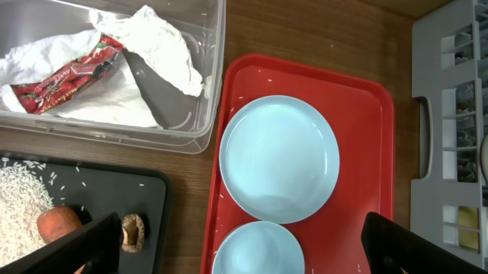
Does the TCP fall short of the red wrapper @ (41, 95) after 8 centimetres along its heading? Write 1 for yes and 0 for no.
1
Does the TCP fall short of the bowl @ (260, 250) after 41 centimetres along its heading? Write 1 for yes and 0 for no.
0
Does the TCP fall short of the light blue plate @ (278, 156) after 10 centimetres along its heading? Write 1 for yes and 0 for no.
1
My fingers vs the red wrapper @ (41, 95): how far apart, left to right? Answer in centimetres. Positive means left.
23.0
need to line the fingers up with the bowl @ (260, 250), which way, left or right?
right
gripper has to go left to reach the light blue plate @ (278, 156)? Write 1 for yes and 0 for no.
0
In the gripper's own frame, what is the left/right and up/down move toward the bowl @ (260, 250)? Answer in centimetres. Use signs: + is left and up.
(-2.2, -21.9)
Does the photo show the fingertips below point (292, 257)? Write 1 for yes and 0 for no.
0
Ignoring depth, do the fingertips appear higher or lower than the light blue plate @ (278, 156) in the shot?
lower
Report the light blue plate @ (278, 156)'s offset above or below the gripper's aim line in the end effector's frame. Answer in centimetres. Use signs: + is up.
-11.7
